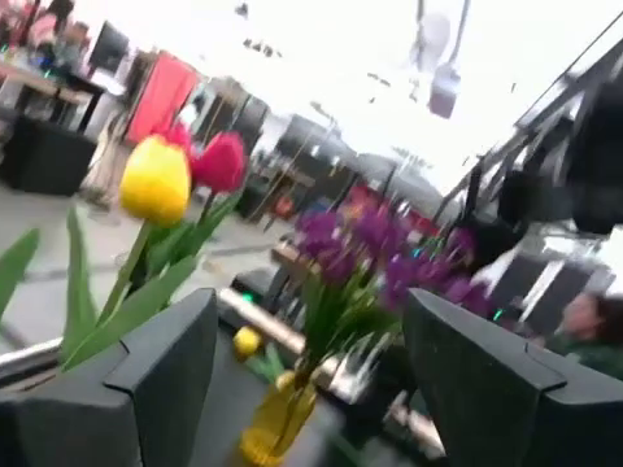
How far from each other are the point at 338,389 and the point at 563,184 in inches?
22.38

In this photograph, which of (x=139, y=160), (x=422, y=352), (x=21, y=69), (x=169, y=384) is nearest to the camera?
(x=169, y=384)

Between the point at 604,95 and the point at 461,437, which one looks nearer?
the point at 461,437

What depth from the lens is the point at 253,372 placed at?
2.287ft

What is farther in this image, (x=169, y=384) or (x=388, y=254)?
(x=388, y=254)

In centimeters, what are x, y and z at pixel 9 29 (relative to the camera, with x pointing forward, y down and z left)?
(316.8, -164.5, 242.3)

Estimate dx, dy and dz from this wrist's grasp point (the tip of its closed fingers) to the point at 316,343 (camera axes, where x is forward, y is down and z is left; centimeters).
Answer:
(37.5, 10.6, -0.3)

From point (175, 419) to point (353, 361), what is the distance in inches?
34.99

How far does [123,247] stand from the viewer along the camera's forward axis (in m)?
3.20

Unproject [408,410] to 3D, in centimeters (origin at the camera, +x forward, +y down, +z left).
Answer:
(77.3, 32.1, -17.4)

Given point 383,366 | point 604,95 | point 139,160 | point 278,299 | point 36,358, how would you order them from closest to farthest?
1. point 139,160
2. point 604,95
3. point 36,358
4. point 383,366
5. point 278,299

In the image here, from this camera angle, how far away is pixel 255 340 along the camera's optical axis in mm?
755

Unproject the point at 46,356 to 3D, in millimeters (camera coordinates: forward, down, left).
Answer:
(454, 141, 304)

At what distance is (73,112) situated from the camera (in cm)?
348.1

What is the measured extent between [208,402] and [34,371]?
22.1cm

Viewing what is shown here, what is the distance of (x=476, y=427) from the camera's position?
77mm

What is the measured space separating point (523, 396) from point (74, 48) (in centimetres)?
436.8

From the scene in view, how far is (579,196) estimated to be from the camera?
1.078ft

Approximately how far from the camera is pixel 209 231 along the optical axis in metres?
0.35

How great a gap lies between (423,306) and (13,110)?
3.91 m

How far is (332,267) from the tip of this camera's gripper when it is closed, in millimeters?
363

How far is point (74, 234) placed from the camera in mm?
183

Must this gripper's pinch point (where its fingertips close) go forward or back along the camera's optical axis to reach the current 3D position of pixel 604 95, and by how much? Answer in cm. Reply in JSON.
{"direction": "forward", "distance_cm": 21.6}

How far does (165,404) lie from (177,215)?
0.508 feet

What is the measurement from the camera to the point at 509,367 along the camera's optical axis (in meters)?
0.07

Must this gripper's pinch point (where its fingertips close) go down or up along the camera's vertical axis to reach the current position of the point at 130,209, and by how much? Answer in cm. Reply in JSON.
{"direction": "up", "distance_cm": 3.2}

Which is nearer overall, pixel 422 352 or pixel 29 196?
pixel 422 352
